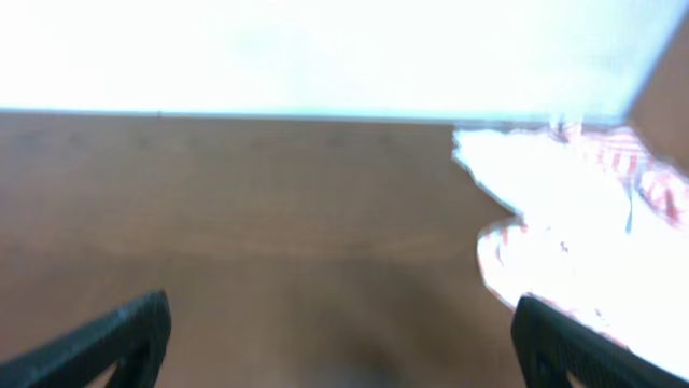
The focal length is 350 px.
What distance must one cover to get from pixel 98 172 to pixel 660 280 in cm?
71.1

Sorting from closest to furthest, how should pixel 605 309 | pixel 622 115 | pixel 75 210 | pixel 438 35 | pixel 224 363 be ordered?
1. pixel 224 363
2. pixel 605 309
3. pixel 75 210
4. pixel 438 35
5. pixel 622 115

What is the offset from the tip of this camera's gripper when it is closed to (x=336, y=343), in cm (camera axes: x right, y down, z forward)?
(-0.4, 10.7, 23.4)

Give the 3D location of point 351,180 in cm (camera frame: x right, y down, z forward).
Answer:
(1.5, -1.8, 52.1)

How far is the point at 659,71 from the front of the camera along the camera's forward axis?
594mm

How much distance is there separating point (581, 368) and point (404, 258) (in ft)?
1.13

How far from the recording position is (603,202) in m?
0.42

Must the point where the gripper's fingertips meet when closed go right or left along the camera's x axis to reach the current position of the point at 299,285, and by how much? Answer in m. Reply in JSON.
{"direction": "left", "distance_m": 0.045}

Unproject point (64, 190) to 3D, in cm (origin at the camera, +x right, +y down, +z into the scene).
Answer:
(-38.9, -0.3, 48.5)

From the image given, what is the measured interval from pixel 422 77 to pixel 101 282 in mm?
558

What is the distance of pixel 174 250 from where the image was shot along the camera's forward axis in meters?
0.41

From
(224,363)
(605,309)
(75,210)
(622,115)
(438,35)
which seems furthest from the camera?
(622,115)

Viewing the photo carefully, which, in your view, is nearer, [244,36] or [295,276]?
[295,276]

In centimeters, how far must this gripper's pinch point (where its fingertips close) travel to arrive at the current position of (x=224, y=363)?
26.8

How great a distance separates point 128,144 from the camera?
1.898 ft

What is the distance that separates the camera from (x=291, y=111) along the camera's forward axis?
663 millimetres

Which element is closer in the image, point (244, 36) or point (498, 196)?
point (498, 196)

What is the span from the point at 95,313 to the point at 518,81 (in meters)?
0.70

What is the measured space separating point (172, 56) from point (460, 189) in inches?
20.81

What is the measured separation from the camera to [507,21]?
0.56 metres

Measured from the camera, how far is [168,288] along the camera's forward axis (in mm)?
368

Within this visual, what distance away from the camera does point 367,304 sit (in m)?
0.36

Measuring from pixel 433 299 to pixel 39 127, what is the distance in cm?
71.5

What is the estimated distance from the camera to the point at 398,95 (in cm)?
63.9

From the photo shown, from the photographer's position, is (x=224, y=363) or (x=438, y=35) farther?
(x=438, y=35)

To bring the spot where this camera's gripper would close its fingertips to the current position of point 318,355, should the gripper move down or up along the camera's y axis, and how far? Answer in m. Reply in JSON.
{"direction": "down", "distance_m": 0.114}

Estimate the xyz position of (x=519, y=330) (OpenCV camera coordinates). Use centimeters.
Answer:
(4.8, 3.7, 9.4)
